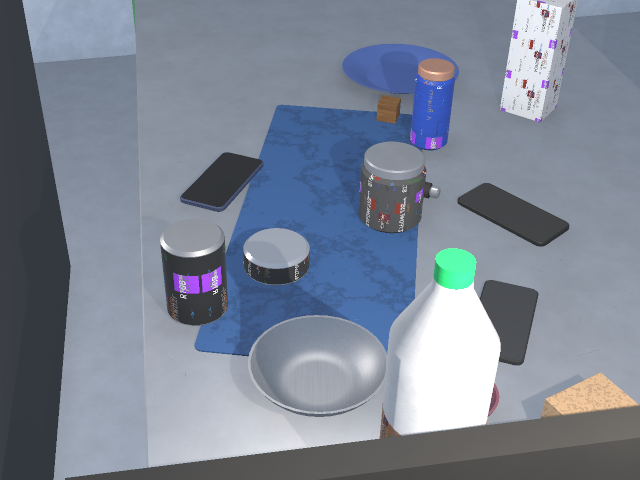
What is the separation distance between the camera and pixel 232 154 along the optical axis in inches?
53.39

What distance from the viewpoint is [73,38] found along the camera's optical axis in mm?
3508

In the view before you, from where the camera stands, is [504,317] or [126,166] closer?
[504,317]

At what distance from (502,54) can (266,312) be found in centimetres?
89.1

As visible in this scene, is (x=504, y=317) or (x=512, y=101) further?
(x=512, y=101)

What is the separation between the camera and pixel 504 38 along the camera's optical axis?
1.775 meters

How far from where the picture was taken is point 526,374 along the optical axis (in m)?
0.994

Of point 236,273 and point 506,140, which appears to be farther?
point 506,140

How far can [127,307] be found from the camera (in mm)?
2318

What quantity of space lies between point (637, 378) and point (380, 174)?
0.406m

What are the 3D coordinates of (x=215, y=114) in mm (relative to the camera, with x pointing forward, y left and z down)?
(1483, 177, -212)

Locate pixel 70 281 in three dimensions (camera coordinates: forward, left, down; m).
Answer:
(2.401, 0.684, 0.114)

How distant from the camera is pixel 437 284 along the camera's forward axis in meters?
0.651

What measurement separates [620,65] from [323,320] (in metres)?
3.014

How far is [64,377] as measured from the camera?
2.104 metres

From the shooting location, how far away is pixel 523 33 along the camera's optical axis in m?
1.425

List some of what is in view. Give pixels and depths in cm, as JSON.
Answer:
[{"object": "can", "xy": [276, 256], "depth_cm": 110.2}]

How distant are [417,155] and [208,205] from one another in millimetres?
302
